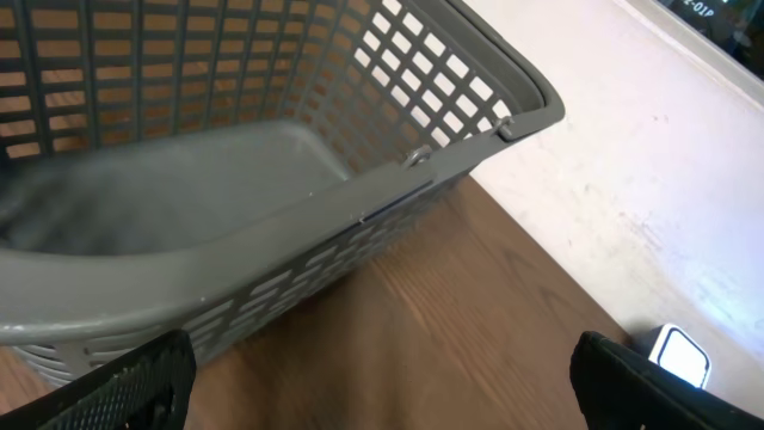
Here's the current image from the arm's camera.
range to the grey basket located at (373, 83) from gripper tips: 405 millimeters.
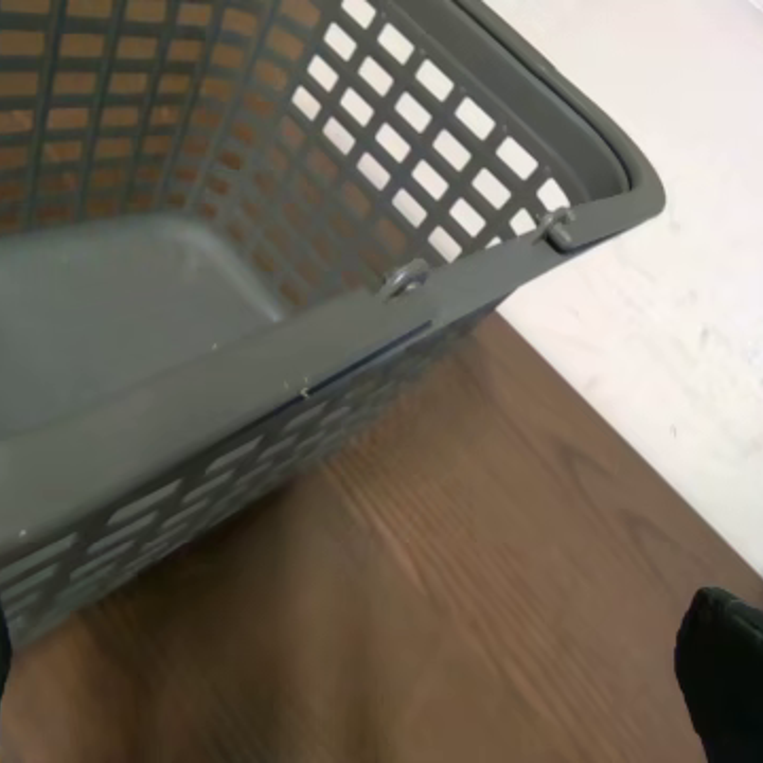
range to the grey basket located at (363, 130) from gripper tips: 391 millimeters.
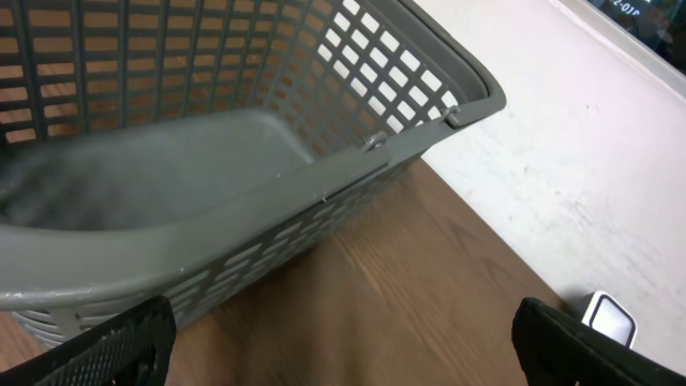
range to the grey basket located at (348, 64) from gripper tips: 403 millimeters.
